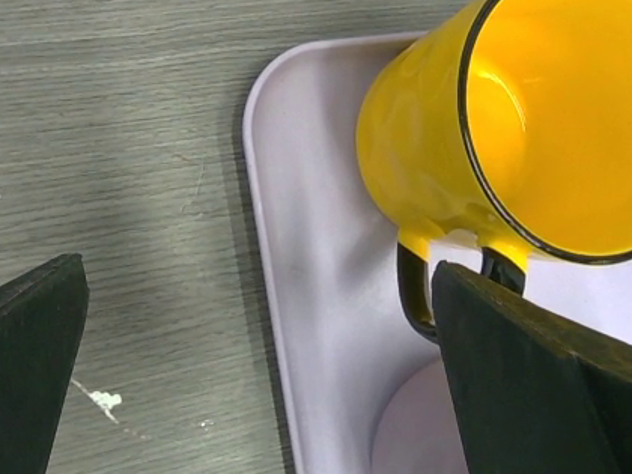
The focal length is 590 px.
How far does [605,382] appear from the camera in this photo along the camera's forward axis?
0.263 feet

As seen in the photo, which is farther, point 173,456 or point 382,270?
point 382,270

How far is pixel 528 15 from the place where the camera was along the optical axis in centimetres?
19.8

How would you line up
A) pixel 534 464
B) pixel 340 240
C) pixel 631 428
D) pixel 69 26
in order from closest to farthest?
pixel 631 428 → pixel 534 464 → pixel 69 26 → pixel 340 240

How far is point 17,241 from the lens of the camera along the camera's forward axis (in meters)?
0.200

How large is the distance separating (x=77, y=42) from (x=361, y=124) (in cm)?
11.1

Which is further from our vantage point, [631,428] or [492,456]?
[492,456]

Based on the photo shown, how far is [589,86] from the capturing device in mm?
213

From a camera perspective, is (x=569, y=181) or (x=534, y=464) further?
(x=569, y=181)

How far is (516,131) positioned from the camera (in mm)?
249

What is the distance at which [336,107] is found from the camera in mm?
235

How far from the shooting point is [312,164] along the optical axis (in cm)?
23.3

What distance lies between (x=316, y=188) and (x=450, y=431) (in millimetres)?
99

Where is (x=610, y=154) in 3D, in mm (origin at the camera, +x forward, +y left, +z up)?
(209, -101, 29)

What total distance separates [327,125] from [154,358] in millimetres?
111

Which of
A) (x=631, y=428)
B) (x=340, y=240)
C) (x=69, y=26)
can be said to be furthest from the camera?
(x=340, y=240)

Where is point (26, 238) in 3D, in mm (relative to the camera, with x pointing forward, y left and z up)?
(201, 103, -1)

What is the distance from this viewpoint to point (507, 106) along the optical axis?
24.8cm

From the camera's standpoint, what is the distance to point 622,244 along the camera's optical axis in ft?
0.578

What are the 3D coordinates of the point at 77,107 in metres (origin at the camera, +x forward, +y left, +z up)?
(0.206, 0.087, 0.047)

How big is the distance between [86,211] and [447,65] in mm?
133
